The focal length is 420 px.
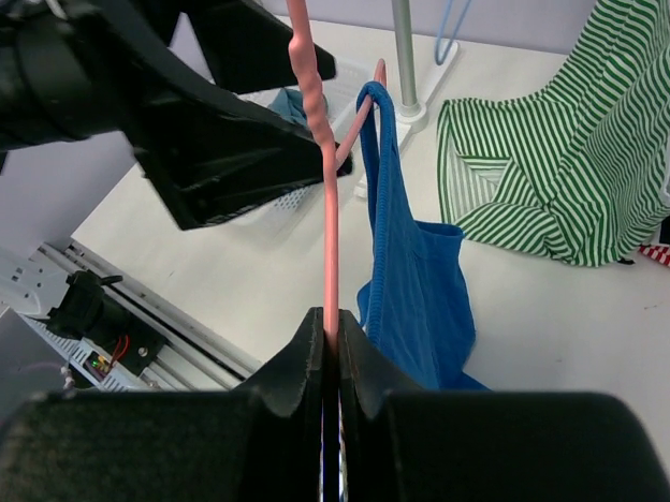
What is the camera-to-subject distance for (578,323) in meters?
0.51

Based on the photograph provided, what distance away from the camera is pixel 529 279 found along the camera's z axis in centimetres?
54.8

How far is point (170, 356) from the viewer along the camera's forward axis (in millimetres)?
635

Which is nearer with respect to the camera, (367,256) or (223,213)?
(223,213)

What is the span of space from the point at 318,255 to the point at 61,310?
1.184ft

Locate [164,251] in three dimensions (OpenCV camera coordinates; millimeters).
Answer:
(-301, 1, 742)

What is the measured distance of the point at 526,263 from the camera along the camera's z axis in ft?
1.84

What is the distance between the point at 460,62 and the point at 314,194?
37.6cm

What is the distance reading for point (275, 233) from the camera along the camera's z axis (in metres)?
0.70

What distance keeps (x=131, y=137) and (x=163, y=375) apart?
0.55 meters

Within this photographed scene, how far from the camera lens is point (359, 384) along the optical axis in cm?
7.8

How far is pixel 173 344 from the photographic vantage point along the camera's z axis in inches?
25.39

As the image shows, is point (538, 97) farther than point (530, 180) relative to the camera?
Yes

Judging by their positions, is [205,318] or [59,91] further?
[205,318]

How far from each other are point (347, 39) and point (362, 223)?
19.01 inches

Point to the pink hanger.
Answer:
(330,232)

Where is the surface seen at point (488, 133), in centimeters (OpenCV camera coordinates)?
(24.7, -19.0, 67.8)

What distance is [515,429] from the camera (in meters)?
0.03
